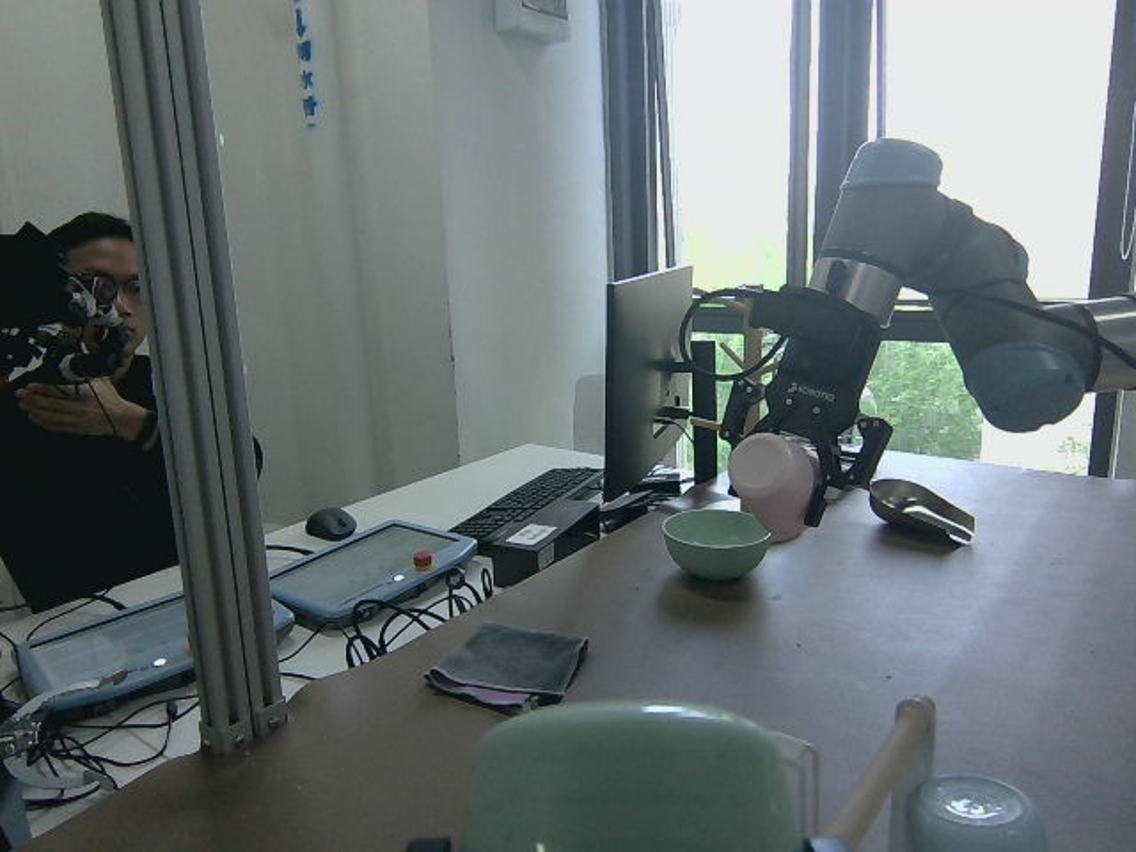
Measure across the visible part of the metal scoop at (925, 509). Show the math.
True span ≈ 14.0 cm
Edges: (870, 493), (973, 524)
Apparent span = √((973 - 870)² + (524 - 493)²) = 108 px
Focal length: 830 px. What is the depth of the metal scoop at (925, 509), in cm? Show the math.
Depth = focal length × true span / apparent span = 830 × 14.0 / 108 = 107.6 cm
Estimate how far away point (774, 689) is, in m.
0.760
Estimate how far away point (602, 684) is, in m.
0.781
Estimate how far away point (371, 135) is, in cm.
253.9
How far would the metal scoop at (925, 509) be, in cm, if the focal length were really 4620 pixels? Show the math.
Depth = focal length × true span / apparent span = 4620 × 14.0 / 108 = 598.9 cm
